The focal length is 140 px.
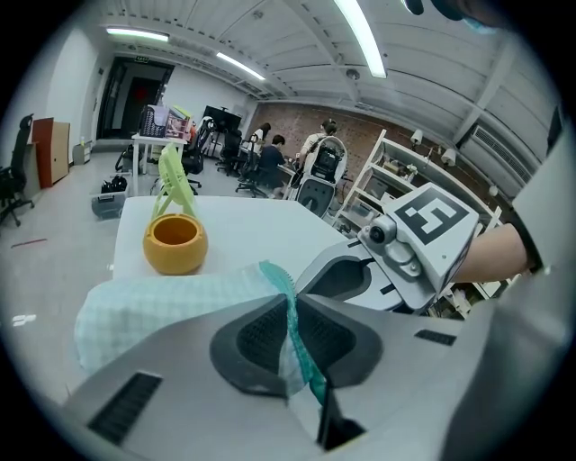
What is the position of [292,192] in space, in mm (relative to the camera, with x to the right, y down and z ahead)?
(91, -601, 2087)

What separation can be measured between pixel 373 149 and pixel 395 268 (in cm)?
210.8

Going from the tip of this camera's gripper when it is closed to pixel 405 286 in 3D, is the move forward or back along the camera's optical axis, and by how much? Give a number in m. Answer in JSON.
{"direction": "back", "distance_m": 0.020}

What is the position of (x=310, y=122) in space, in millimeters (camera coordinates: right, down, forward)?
(528, -2407, 2523)

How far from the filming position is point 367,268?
0.123 m

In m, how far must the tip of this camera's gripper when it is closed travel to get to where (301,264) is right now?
0.210

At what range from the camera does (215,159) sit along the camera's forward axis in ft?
11.930

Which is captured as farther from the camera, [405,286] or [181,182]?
[181,182]

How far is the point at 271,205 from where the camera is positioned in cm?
53.8

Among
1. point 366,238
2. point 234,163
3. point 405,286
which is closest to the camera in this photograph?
point 405,286

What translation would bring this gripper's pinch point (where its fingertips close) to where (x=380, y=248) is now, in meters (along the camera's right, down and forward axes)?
(0.086, -0.036, 0.011)

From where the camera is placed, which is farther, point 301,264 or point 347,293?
point 301,264

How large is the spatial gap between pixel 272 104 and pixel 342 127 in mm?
2362

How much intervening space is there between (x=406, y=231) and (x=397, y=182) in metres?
2.075

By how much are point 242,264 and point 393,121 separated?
298.6 centimetres

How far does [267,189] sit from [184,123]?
6.021 ft

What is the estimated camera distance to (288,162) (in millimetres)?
2900

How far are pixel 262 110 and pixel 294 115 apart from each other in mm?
1385

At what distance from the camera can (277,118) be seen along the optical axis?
302.2 centimetres

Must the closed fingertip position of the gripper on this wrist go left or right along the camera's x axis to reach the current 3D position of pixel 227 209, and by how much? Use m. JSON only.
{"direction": "left", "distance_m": 0.183}

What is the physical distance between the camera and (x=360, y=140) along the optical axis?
2035 millimetres

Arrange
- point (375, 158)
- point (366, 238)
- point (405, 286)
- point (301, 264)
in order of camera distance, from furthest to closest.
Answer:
point (375, 158) > point (301, 264) > point (366, 238) > point (405, 286)

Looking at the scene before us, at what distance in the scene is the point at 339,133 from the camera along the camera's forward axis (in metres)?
2.225

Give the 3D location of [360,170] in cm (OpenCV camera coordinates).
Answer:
(130.4, -106.6, 213.6)

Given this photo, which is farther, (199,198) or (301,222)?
(301,222)

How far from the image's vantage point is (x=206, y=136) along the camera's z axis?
146.5 centimetres

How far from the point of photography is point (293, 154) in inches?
114.02
